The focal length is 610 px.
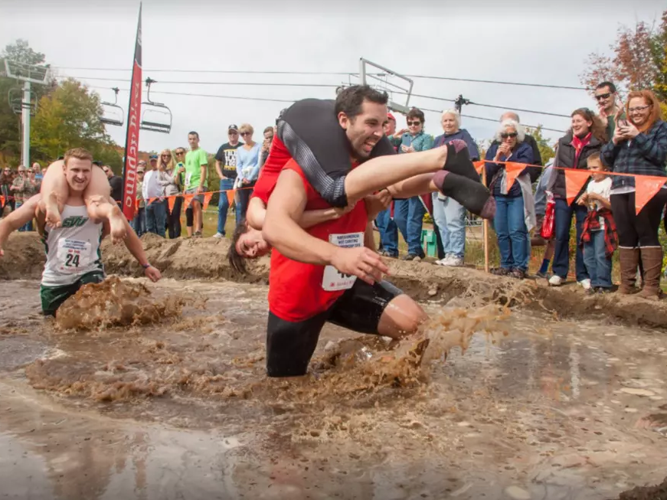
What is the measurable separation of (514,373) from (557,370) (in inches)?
12.8

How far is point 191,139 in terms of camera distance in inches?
464

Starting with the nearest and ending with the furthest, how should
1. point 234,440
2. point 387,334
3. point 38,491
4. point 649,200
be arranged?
point 38,491 → point 234,440 → point 387,334 → point 649,200

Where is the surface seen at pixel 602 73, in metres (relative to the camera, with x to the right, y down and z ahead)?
(10.89, -7.14, 24.41)

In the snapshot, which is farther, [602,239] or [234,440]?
[602,239]

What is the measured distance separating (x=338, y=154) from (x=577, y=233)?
15.0 feet

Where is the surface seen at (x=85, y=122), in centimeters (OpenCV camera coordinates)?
(-2117, -1085, 5212)

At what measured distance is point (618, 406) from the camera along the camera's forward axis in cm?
353

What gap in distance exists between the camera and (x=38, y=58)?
29.6 meters

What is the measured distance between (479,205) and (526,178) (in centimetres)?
462

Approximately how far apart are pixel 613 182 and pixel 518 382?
3215 millimetres

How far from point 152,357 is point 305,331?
1.79m

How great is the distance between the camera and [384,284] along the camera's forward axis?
378cm

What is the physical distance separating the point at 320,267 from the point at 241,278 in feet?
18.7

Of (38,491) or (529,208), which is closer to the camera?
(38,491)

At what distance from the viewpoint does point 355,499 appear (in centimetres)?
235

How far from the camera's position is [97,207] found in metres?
5.68

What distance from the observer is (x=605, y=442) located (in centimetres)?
293

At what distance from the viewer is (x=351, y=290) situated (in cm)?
372

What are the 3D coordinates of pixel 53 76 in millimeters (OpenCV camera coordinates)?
(-19529, -12065, 42596)

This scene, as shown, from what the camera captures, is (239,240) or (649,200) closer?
(239,240)

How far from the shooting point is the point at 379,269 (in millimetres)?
2698

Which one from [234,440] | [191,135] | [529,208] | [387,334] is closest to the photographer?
[234,440]
